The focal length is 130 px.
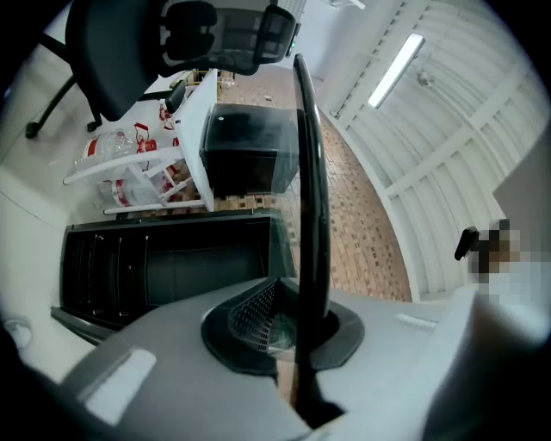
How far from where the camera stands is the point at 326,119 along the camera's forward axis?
179.4 cm

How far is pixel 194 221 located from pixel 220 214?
8.6 centimetres

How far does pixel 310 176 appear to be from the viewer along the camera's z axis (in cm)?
6.7

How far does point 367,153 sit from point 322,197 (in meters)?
2.38

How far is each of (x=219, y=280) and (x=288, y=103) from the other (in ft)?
7.98

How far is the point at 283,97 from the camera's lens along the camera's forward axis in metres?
1.76

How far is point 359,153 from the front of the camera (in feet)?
5.12

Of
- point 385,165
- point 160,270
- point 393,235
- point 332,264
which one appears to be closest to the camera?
point 160,270

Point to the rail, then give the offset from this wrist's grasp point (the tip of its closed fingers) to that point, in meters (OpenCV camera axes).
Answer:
(308, 164), offset (0.009, -0.082, -0.043)

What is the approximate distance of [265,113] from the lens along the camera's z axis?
1.940ft

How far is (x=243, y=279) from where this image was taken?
1.950 feet

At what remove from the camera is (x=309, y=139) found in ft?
0.22

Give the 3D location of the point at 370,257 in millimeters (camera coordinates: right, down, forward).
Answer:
(763, 335, 902)

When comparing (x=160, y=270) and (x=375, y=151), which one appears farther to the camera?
(x=375, y=151)

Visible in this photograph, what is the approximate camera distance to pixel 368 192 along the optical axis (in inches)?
48.76

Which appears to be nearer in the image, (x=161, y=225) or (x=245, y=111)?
(x=161, y=225)

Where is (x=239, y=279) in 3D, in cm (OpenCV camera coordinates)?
(-18.4, 30.9, 59.1)

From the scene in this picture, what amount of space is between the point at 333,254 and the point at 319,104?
2.70 m
